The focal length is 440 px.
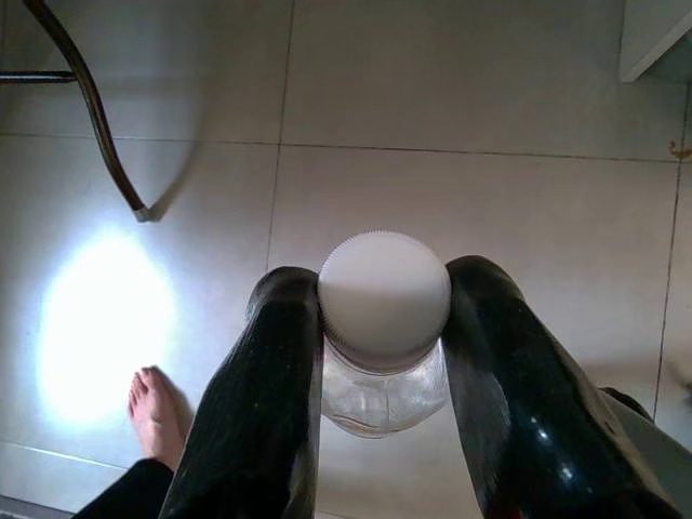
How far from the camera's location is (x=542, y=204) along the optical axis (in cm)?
67.0

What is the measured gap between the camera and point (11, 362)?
2.656 feet

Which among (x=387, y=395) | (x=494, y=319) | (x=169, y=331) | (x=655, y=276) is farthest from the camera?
(x=169, y=331)

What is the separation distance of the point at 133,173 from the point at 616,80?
0.810m

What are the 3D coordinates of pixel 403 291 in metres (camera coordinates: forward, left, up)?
(0.084, -0.010, -0.007)

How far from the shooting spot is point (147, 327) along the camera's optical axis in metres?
0.752

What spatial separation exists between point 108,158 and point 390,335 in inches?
26.55

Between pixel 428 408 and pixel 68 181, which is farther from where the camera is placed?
pixel 68 181

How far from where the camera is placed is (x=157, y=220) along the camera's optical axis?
0.759 metres

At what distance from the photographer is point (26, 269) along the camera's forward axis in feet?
2.673

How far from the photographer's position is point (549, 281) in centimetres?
66.3

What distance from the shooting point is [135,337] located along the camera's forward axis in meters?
0.757

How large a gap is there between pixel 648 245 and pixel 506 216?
0.680ft

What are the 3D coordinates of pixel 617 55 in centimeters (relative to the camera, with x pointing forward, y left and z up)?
(65.2, -40.3, 30.3)

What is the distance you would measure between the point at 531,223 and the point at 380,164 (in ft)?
0.831

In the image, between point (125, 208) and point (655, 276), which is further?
point (125, 208)

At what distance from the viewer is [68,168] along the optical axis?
0.822 m
